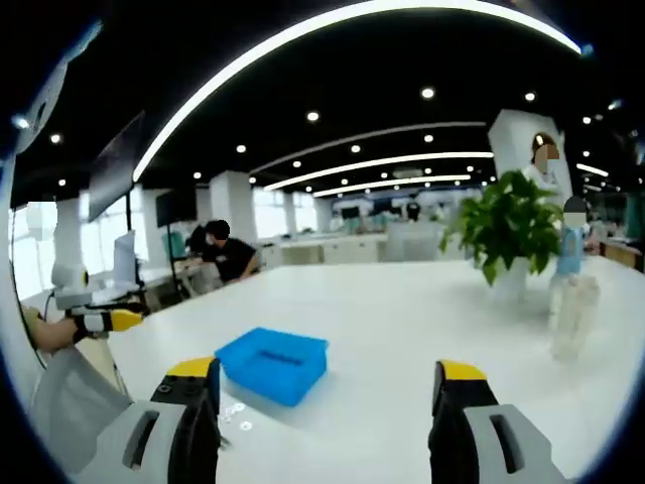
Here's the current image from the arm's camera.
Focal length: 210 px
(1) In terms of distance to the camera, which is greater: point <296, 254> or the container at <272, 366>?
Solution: point <296, 254>
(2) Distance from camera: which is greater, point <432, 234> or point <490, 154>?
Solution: point <490, 154>
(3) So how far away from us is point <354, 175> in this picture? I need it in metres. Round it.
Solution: 4.6
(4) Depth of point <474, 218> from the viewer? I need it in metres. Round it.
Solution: 0.4
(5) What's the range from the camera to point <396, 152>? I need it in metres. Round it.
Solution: 4.2
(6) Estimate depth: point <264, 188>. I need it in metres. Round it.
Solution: 4.6
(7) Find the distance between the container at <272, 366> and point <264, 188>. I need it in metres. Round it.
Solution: 4.8
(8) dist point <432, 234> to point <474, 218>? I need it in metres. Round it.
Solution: 1.1
